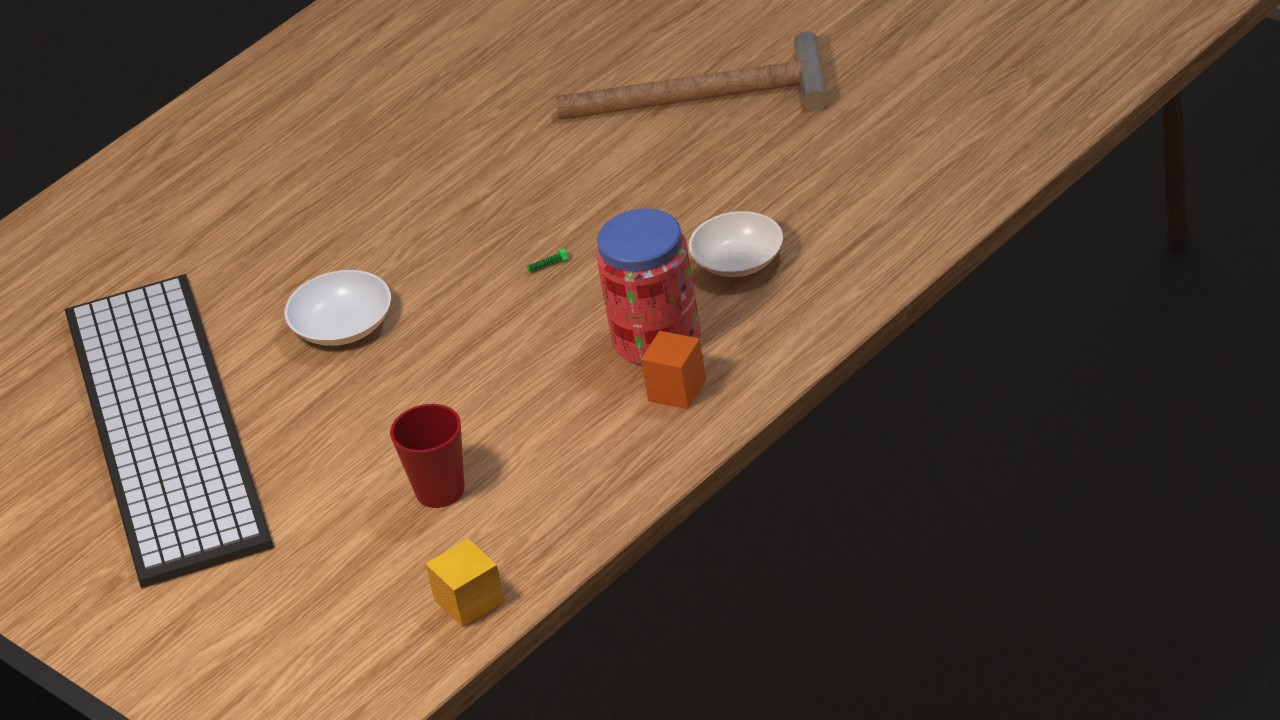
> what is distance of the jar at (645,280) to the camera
3.32m.
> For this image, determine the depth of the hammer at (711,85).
3.70m.
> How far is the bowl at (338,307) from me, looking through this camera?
3.53m.
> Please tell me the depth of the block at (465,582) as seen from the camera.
3.13m.
